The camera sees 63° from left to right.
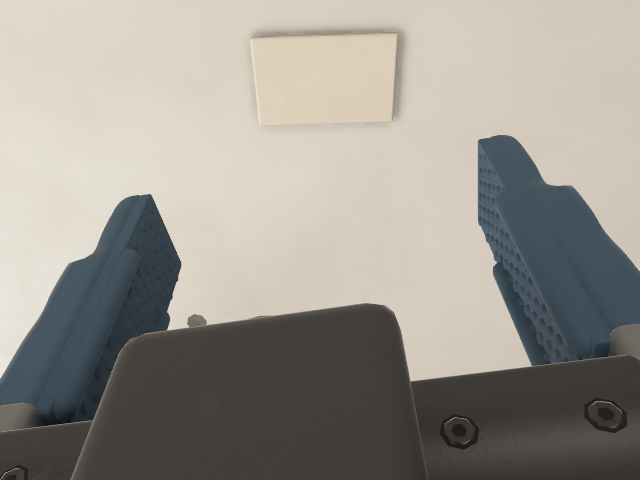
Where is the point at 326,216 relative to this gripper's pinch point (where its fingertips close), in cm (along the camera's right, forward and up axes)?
(0.4, 15.3, 0.4)

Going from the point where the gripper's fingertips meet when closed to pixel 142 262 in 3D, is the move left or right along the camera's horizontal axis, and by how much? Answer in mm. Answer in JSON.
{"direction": "left", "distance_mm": 47}

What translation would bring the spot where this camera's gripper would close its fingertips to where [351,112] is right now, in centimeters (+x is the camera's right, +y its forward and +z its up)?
(1.7, 11.0, 5.5)

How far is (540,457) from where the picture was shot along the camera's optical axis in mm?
62

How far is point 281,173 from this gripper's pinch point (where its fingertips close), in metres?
0.139

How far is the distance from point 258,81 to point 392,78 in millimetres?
66

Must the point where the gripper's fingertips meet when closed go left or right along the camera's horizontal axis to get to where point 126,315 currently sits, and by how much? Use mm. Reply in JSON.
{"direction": "left", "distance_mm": 47}

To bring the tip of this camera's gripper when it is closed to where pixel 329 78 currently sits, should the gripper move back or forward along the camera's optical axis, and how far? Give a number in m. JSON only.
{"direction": "forward", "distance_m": 0.099}

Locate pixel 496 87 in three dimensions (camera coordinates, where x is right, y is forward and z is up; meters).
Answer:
(0.089, 0.264, 0.077)

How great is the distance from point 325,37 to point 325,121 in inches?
1.66

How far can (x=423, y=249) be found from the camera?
12.90 inches

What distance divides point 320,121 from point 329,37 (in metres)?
0.042

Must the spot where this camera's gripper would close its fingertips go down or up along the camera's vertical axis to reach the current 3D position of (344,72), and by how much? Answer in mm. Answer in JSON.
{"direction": "up", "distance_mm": 72}

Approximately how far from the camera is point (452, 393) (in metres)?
0.070

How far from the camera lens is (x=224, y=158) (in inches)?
11.28

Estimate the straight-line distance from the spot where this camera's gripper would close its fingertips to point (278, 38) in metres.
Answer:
0.123

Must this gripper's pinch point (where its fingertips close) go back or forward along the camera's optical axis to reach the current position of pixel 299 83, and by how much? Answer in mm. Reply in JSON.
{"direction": "forward", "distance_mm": 100}

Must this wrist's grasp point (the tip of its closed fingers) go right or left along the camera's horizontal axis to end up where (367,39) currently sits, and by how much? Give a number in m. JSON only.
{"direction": "right", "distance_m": 0.023}

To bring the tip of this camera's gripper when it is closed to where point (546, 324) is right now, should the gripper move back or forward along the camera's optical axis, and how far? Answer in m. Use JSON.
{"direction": "back", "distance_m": 0.049}

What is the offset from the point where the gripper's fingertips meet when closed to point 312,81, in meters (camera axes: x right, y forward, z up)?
(-0.003, 0.100, 0.068)
